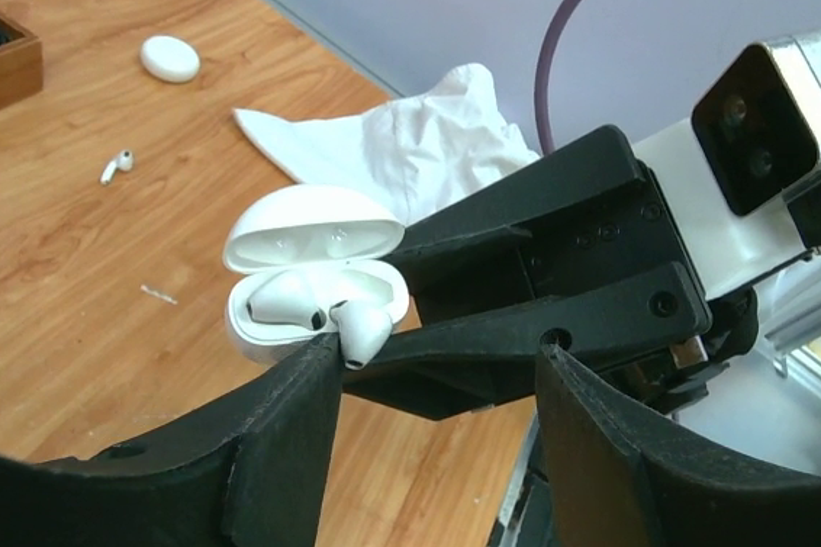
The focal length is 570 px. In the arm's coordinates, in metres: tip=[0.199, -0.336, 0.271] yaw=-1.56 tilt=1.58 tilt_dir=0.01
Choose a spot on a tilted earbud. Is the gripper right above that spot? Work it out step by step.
Tilted earbud: pixel (359, 330)
Going straight down, the gripper lands at: (415, 371)
Offset right in the image ~ -0.021 m
Offset up in the image ~ -0.001 m
Image right, in the arm's axes = (cos(yaw), sin(yaw)) = (cos(-1.56), sin(-1.56)) = (0.011, -1.000)
Image up, in the arm's axes = (-sin(yaw), cos(yaw)) = (1.000, 0.011)
Move = offset right * image right + offset up * image up = -0.021 * (0.011, -1.000) + (-0.001) * (1.000, 0.011) = (-0.001, 0.021) m
Target = tip + move = (0.199, -0.336) + (-0.001, 0.021) = (0.198, -0.315) m
Length of the move = sqrt((-0.001)**2 + 0.021**2) = 0.021 m
Lined up (within 0.02 m)? 0.021 >= 0.02, so no
